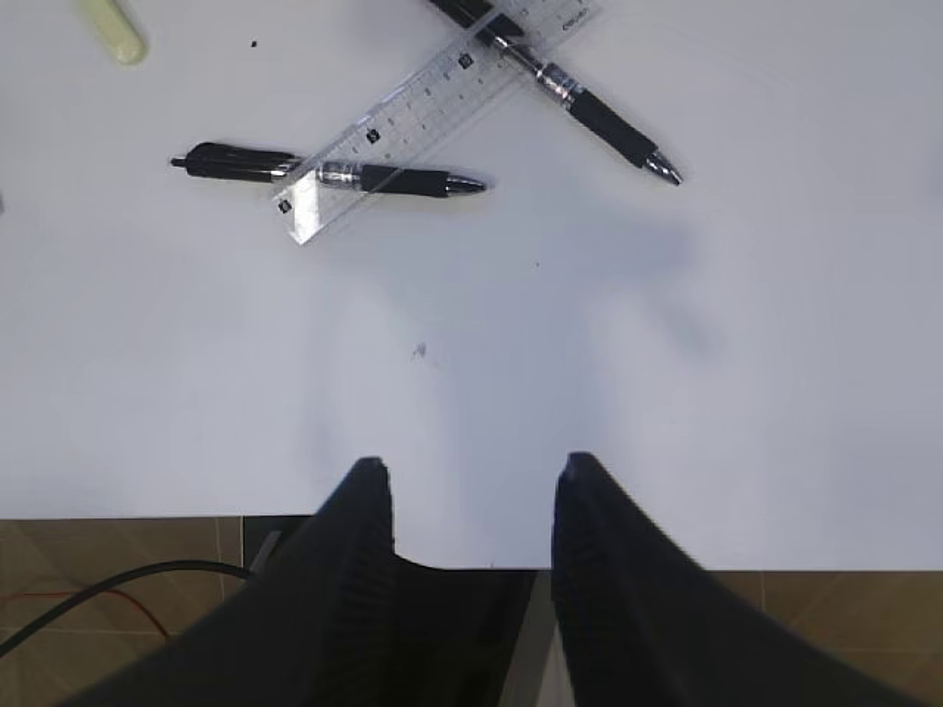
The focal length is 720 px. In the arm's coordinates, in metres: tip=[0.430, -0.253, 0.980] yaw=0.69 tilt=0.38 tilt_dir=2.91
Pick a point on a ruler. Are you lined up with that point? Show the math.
Ruler: pixel (469, 72)
Spot straight below the gripper: (565, 332)
Error right in the image ≈ -0.041 m
Error up in the image ≈ 0.107 m
Image right, in the arm's axes = (cos(yaw), sin(yaw)) = (cos(0.69), sin(0.69)) = (0.771, 0.637)
Image up, in the arm's axes = (-sin(yaw), cos(yaw)) = (-0.637, 0.771)
Move = error right × image right + error up × image up = -0.041 × (0.771, 0.637) + 0.107 × (-0.637, 0.771) = (-0.100, 0.056) m
New position = tip + move = (0.430, -0.253) + (-0.100, 0.056) = (0.330, -0.197) m
Length of the move = √((-0.100)² + 0.056²) = 0.115 m
Lined up (within 0.02 m)? 0.115 ≥ 0.02, so no
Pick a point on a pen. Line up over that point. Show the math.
Pen: pixel (503, 33)
Spot straight below the gripper: (565, 332)
Error right in the image ≈ -0.027 m
Error up in the image ≈ 0.122 m
Image right, in the arm's axes = (cos(yaw), sin(yaw)) = (cos(0.69), sin(0.69)) = (0.771, 0.637)
Image up, in the arm's axes = (-sin(yaw), cos(yaw)) = (-0.637, 0.771)
Move = error right × image right + error up × image up = -0.027 × (0.771, 0.637) + 0.122 × (-0.637, 0.771) = (-0.099, 0.077) m
New position = tip + move = (0.430, -0.253) + (-0.099, 0.077) = (0.331, -0.176) m
Length of the move = √((-0.099)² + 0.077²) = 0.125 m
Lined up before moving (within 0.02 m)? 0.125 ≥ 0.02, so no
